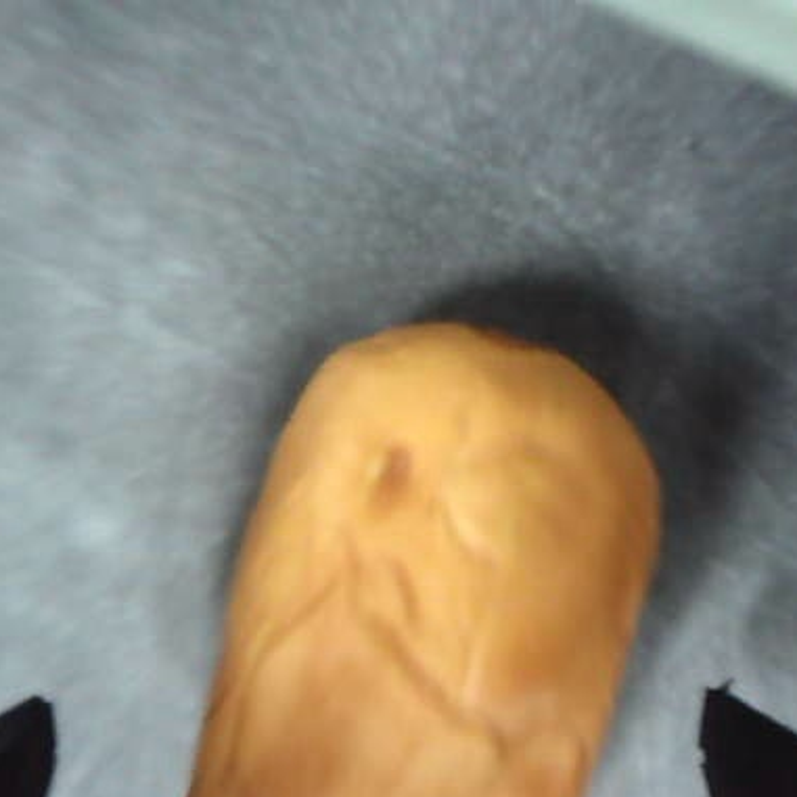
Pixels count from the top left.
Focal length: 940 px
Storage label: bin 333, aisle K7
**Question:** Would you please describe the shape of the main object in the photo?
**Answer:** Elongated with a rounded end.

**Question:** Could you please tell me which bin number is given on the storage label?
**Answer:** The storage label gives bin 333.

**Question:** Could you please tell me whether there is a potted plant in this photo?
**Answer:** No, there isn't.

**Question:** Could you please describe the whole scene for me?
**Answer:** A blurry close-up shows an orange-brown, potato-like object with creases and a small dent, resting on a grey surface. It casts a dark shadow, and dark gripper tips show at the lower left and right edges. A pale strip crosses the top right corner.

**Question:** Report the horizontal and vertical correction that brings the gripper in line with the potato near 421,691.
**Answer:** Right by 0.4 cm, up by 1.9 cm

